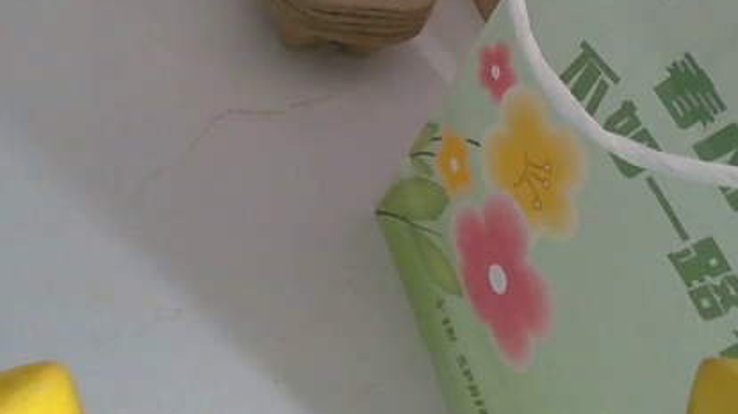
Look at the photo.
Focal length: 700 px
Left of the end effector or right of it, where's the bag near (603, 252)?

right

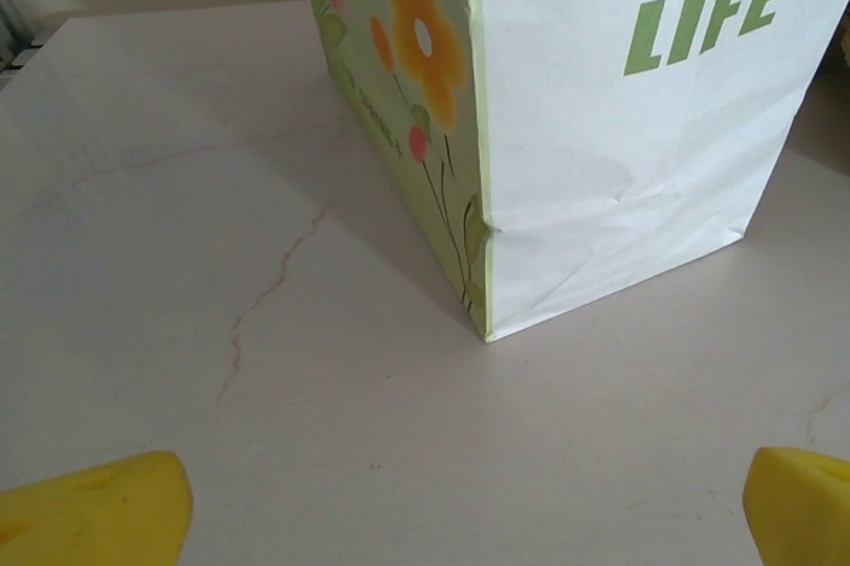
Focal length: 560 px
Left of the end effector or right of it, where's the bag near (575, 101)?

right

